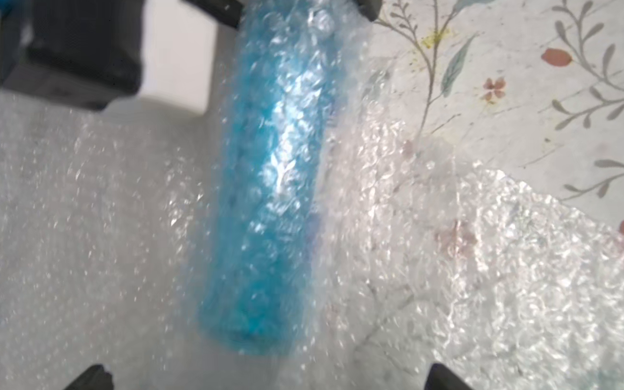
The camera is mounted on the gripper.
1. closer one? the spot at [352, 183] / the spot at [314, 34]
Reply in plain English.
Depth-wise, of the spot at [352, 183] and the spot at [314, 34], the nearer is the spot at [314, 34].
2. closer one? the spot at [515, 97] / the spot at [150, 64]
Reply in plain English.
Depth-wise, of the spot at [515, 97] and the spot at [150, 64], the nearer is the spot at [150, 64].
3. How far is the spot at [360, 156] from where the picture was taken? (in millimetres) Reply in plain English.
The scene depth at the spot at [360, 156] is 180 millimeters.
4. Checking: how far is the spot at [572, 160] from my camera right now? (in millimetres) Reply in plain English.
The spot at [572, 160] lies at roughly 156 millimeters from the camera.
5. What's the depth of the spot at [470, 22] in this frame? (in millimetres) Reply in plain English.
The camera sees the spot at [470, 22] at a depth of 173 millimeters.
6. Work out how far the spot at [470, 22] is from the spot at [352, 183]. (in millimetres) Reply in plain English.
Between the spot at [470, 22] and the spot at [352, 183], the distance is 93 millimeters.
